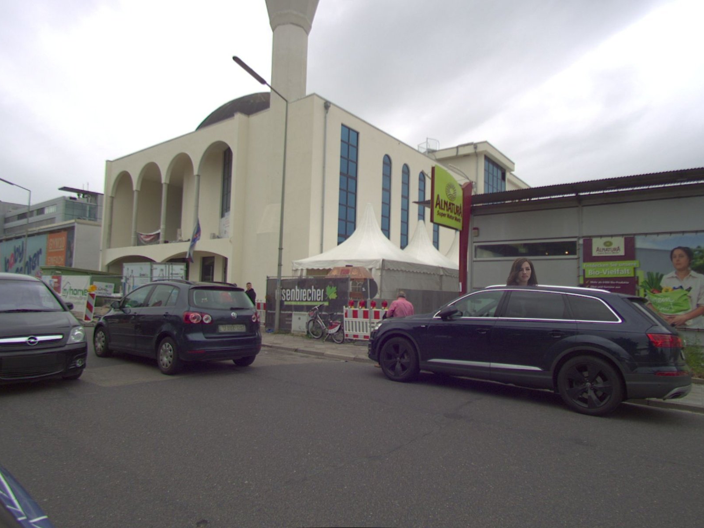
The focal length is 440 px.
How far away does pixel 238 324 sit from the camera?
721 centimetres

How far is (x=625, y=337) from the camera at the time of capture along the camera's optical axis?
562cm

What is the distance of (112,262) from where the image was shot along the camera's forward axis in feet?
117

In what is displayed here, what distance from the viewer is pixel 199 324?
6.95 metres

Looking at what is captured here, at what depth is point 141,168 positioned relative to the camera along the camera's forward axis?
33791mm

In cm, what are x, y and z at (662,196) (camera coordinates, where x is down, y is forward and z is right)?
(-196, 1320, 933)

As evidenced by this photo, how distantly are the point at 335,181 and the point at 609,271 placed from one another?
48.9 ft

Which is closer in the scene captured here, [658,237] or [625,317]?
[625,317]

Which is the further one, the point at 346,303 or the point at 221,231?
the point at 221,231

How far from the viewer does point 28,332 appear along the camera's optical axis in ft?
20.4

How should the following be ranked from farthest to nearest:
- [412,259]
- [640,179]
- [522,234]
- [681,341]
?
[412,259], [522,234], [640,179], [681,341]

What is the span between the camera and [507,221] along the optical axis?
630 inches

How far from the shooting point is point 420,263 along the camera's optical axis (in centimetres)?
2001

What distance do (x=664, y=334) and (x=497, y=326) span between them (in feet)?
6.71

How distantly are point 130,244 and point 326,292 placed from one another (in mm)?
25281

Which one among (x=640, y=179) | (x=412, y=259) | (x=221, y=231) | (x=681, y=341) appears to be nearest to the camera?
(x=681, y=341)

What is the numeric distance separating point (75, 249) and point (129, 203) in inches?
280

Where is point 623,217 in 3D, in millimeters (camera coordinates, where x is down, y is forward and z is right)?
(-1412, 13794, 8519)

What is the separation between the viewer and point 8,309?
21.2 ft

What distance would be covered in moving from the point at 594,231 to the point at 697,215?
2.63 meters

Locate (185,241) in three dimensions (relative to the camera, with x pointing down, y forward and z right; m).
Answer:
(-1.63, 32.66, -12.45)

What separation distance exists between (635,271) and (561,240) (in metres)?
2.34

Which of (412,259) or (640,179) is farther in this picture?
(412,259)
